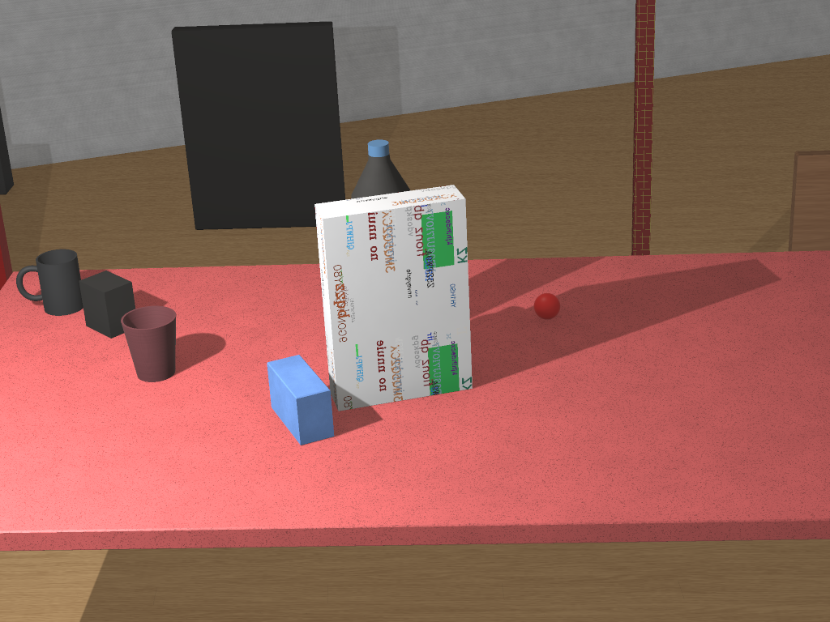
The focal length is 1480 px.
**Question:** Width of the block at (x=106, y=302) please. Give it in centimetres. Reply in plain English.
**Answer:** Side to side, the width of the block at (x=106, y=302) is about 8 cm.

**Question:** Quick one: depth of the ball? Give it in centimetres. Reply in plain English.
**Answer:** The distance between the lens and the ball is 226 cm.

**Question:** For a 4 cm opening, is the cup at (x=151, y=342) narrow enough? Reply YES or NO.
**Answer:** NO

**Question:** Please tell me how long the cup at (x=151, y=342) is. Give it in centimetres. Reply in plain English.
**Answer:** The real-world length of the cup at (x=151, y=342) comes to approximately 11 cm.

